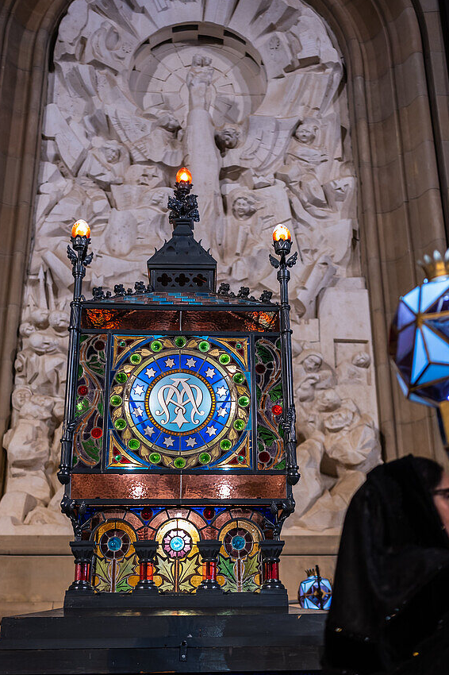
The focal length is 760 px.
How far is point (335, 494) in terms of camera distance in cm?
671

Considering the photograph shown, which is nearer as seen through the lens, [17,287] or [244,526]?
[244,526]

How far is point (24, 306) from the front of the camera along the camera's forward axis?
744cm

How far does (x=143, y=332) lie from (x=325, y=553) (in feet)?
9.27

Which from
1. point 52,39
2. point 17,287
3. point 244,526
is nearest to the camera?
point 244,526

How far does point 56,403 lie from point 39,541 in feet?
4.24

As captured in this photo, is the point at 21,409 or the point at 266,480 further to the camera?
the point at 21,409

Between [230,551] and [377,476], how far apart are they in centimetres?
256

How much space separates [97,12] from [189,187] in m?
4.60

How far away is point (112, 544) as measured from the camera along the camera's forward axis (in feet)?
13.8

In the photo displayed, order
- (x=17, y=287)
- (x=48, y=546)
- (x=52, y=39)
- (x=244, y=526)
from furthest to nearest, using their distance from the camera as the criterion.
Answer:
(x=52, y=39) → (x=17, y=287) → (x=48, y=546) → (x=244, y=526)

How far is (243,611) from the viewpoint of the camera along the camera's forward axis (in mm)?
3762

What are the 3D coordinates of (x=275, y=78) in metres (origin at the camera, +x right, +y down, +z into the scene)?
(0.58, -2.94, 8.71)

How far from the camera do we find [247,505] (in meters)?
4.25

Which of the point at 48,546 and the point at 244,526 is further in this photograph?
the point at 48,546

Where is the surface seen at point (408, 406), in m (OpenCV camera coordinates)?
(1.73, 0.66, 7.11)

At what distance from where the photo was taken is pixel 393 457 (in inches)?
272

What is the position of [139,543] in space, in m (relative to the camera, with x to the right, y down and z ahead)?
(-0.46, 1.10, 4.01)

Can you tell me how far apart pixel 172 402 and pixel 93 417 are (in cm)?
47

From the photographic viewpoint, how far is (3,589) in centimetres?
603

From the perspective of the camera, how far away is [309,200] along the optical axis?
8149 millimetres

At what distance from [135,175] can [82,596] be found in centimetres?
524

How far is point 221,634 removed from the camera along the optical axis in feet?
11.3
